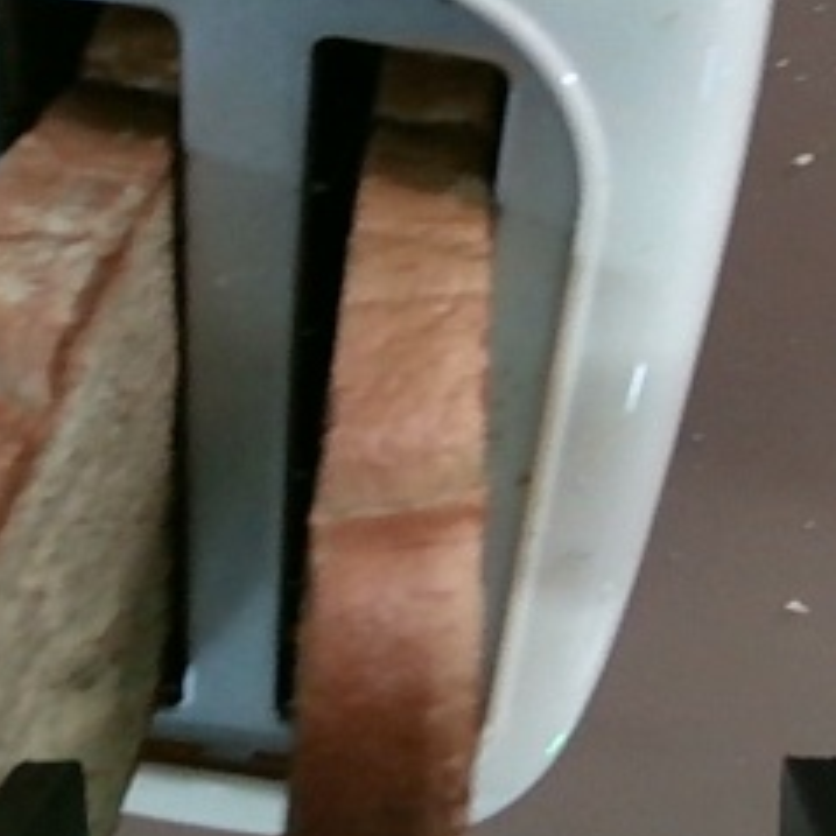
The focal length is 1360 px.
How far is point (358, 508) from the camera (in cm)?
13.1
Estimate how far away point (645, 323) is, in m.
0.183
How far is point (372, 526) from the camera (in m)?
0.130
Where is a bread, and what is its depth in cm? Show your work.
Position in the image: (397, 519)
Opposite edges: (308, 562), (479, 576)
Span in pixels = sqrt((479 - 308)^2 + (576 - 562)^2) = 172 px
Actual span ≈ 1.6 cm
Distance from the camera = focal length * actual span / span in pixels = 1360 * 1.6 / 172 = 12.7 cm
